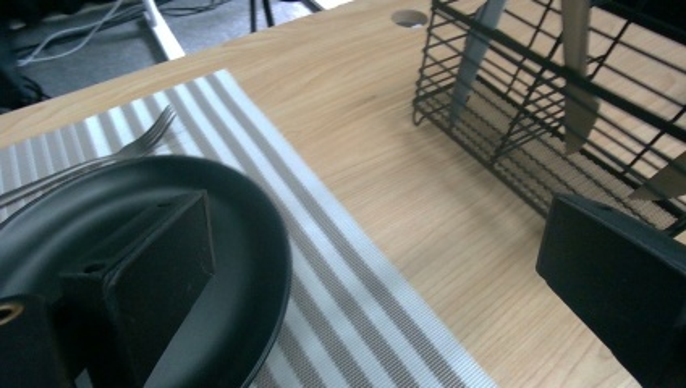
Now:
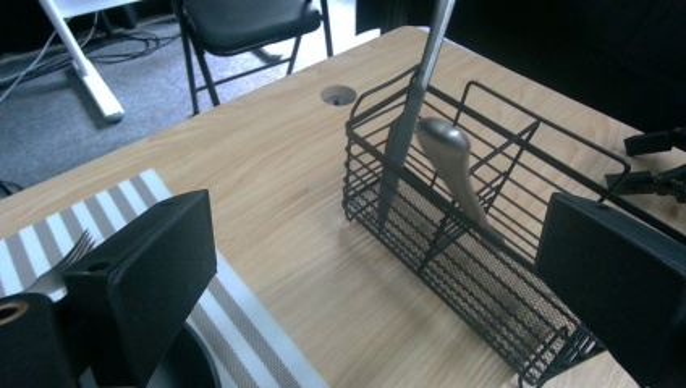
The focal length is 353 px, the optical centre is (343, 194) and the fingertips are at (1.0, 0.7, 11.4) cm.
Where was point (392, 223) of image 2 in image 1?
[463, 122]
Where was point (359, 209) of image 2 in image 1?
[430, 110]
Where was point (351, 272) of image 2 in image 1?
[417, 169]
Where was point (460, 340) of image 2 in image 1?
[527, 238]
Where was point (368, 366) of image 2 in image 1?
[429, 249]
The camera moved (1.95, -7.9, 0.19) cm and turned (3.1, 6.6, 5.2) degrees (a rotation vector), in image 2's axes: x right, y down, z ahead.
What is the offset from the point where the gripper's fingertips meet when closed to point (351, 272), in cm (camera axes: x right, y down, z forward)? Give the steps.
In image 1: (417, 169)
Lens distortion: small
With the camera's turn undone = (417, 169) rotated by (-3.1, -6.6, -5.2) degrees = (374, 184)
Parallax in y = 184 − 272 = -88 px
Pixels from centre = 184 − 194 = -10 px
Depth = (focal length × move down − pixels from centre × move ahead) / parallax = (353 × (-7.9) − (-10) × 0.19) / (-88) = (-2788.7 − (-1.9)) / (-88) = -2786.8 / (-88) = 31.7 cm
Right of the camera = (x − centre x) × depth / focal length = (351 − 343) × 31.7 / 353 = 0.7 cm
Down from the camera = (y − centre y) × depth / focal length = (272 − 194) × 31.7 / 353 = 7.0 cm
Offset = (right, down, depth) − fingertips = (0.7, 7.0, 31.7) − (1.0, 0.7, 11.4) = (-0.3, 6.3, 20.3) cm
Would the fingertips close on that exact spot? no
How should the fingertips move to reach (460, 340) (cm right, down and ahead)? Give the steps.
In image 1: (527, 238)
Lens distortion: small
With the camera's turn undone = (527, 238) rotated by (-3.1, -6.6, -5.2) degrees = (483, 240)
Parallax in y = 240 − 340 = -100 px
Pixels from centre = 240 − 194 = 46 px
Depth = (focal length × move down − pixels from centre × move ahead) / parallax = (353 × (-7.9) − 46 × 0.19) / (-100) = (-2788.7 − 8.74) / (-100) = -2797.44 / (-100) = 28.0 cm
Right of the camera ≈ 9.4 cm
Down from the camera ≈ 11.7 cm
Offset = (right, down, depth) − fingertips = (9.4, 11.7, 28.0) − (1.0, 0.7, 11.4) = (8.4, 11.0, 16.6) cm
Would the fingertips close on that exact spot? no
